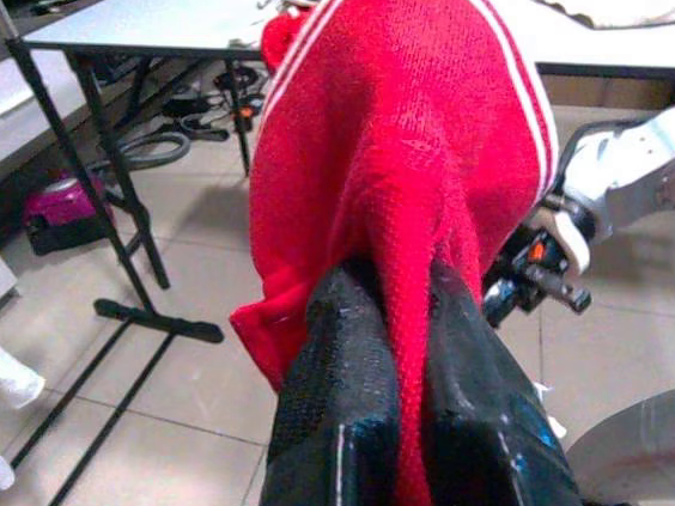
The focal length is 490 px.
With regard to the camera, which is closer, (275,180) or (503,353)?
(503,353)

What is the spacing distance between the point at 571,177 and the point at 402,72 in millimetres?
259

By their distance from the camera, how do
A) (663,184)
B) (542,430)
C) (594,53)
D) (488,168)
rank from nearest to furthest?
(542,430) → (488,168) → (663,184) → (594,53)

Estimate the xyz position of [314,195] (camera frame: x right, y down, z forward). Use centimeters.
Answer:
(-0.6, -1.5, 12.4)

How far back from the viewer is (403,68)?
0.317 feet

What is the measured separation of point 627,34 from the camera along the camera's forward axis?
0.72 metres

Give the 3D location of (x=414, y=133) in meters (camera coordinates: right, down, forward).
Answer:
(0.013, -0.021, 0.084)

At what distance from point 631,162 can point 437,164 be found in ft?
0.93

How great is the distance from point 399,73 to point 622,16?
33.08 inches

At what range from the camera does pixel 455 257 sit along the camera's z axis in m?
0.11

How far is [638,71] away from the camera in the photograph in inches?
25.85

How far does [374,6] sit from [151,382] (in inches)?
45.77

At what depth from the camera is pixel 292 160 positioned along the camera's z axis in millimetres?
125

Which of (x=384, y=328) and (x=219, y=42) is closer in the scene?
(x=384, y=328)

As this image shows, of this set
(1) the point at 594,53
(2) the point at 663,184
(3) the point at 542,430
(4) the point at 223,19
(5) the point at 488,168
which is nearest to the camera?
(3) the point at 542,430

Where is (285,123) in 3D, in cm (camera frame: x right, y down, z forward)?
(-1.3, -3.3, 12.3)

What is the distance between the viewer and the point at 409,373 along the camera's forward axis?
0.204ft

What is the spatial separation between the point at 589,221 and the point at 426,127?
0.27 meters

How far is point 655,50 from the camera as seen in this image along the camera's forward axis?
2.241 feet

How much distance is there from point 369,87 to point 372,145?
23 mm

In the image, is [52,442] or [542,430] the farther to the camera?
[52,442]

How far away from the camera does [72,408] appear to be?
108.4cm

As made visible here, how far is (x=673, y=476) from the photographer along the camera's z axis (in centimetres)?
44.2
